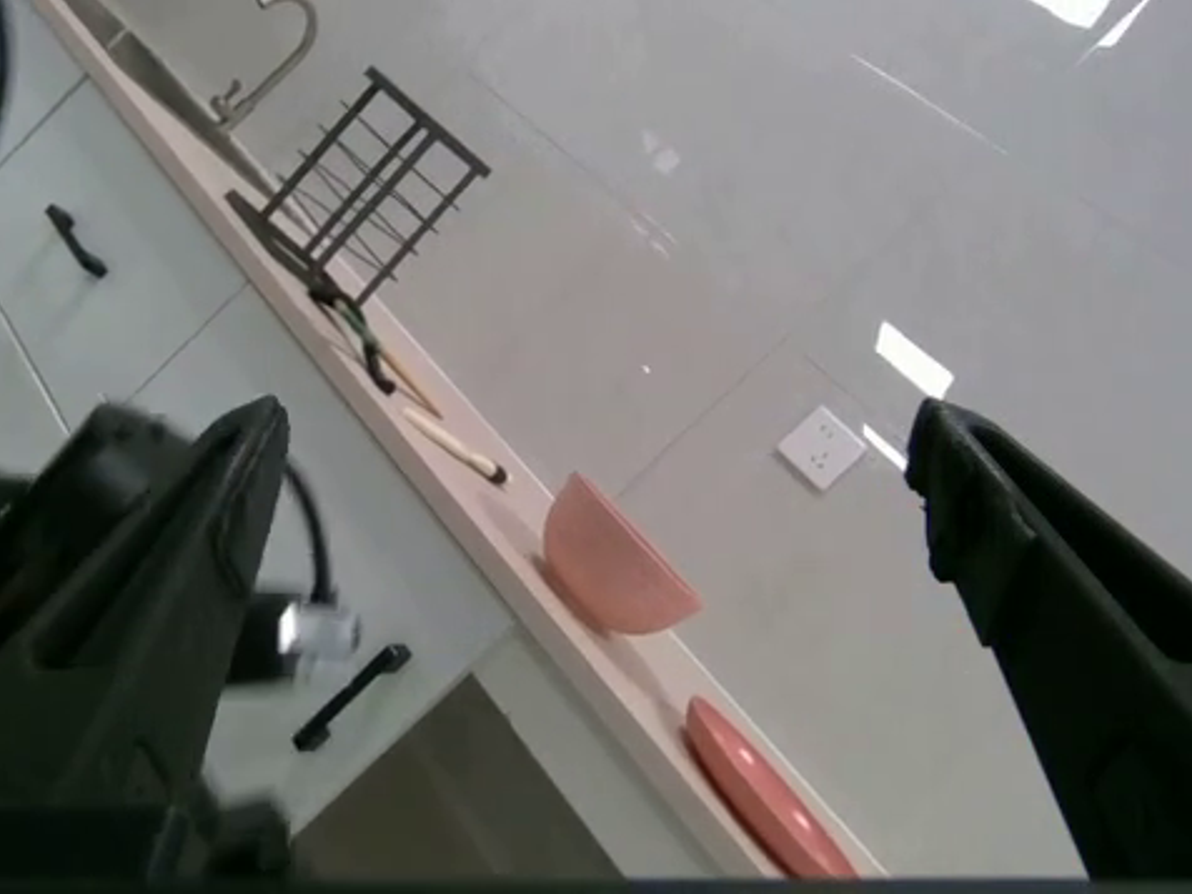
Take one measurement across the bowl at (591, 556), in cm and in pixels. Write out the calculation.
Real span ≈ 12.2 cm
Endpoints: (550, 512), (661, 630)
Span in pixels = √((661 − 550)² + (630 − 512)²) = 162 px
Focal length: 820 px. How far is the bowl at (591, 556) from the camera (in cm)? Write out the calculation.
Distance from the camera = focal length × real span / span in pixels = 820 × 12.2 / 162 = 61.8 cm
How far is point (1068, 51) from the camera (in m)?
1.119
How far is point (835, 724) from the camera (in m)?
1.003
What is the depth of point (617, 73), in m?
1.372
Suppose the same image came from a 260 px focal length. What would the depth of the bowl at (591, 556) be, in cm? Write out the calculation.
Distance from the camera = focal length × real span / span in pixels = 260 × 12.2 / 162 = 19.6 cm
